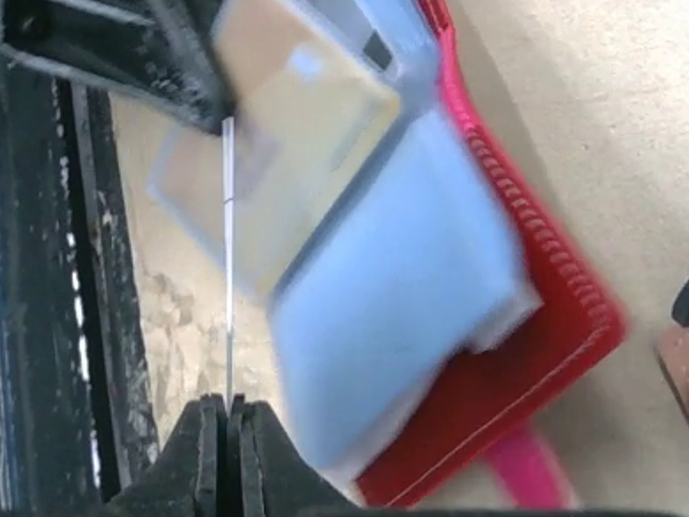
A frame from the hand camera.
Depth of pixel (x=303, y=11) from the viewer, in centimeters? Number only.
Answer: 19.6
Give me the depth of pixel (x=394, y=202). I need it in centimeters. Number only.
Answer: 19.4
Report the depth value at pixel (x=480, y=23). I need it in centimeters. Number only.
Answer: 24.5
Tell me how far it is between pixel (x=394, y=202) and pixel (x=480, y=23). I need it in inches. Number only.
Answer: 3.3
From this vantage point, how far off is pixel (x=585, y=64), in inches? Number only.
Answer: 8.8
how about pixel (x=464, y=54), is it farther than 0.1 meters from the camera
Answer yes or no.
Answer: Yes
